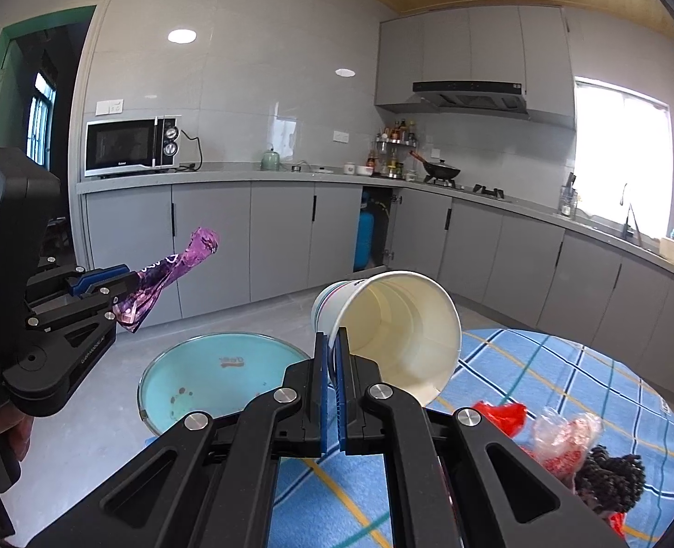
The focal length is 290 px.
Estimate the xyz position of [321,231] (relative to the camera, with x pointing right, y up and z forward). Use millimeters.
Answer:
(-95, 252, 1703)

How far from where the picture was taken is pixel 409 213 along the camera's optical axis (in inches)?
82.26

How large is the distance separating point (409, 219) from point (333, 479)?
6.811 feet

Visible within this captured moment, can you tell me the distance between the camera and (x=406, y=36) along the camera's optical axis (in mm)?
1876

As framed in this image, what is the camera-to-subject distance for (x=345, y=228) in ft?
6.022

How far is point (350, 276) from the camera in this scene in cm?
204.1

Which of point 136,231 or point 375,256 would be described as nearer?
point 136,231

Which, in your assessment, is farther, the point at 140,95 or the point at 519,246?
the point at 519,246

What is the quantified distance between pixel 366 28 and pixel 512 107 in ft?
4.969

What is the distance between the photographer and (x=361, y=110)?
2275 millimetres

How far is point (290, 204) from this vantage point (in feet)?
4.855

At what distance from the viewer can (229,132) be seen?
1.609 m

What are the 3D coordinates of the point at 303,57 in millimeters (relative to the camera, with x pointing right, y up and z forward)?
(-239, 1650, 1706)

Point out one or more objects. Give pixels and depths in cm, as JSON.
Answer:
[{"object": "white paper cup", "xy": [399, 329], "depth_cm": 16.9}, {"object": "blue plaid cloth", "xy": [538, 380], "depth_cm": 31.4}, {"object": "red plastic scrap", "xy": [501, 415], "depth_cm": 20.7}, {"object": "basin", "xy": [219, 375], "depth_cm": 39.3}, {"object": "microwave", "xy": [131, 146], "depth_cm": 92.6}]

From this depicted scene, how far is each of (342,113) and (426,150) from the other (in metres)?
0.869

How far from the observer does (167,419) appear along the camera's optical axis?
297mm

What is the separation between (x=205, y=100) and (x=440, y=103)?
1921mm

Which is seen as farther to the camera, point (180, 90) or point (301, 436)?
point (180, 90)
